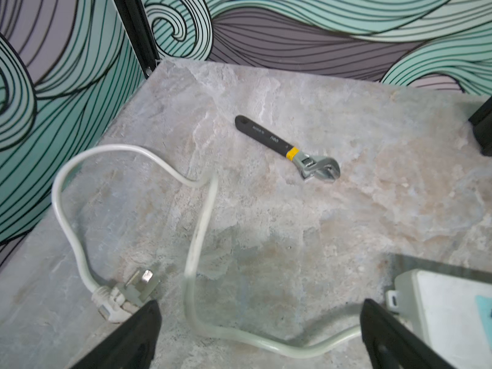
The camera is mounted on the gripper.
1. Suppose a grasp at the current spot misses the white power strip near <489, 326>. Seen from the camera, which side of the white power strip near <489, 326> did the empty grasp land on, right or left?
Left.
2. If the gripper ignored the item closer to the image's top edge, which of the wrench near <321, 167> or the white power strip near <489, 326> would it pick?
The white power strip.
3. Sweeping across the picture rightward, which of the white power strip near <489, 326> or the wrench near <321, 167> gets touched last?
The white power strip.
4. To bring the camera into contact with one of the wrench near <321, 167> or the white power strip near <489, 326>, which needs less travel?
The white power strip.
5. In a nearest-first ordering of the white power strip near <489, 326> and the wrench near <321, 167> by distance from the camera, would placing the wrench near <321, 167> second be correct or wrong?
Correct.
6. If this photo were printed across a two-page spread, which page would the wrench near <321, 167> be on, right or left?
Right.
